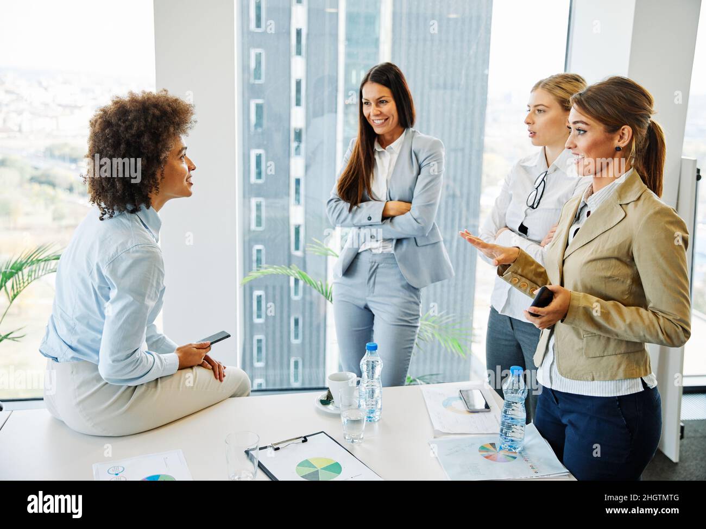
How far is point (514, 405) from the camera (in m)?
1.526
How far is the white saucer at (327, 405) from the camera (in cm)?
171.4
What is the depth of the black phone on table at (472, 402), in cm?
181.0
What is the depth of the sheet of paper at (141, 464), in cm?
140.5
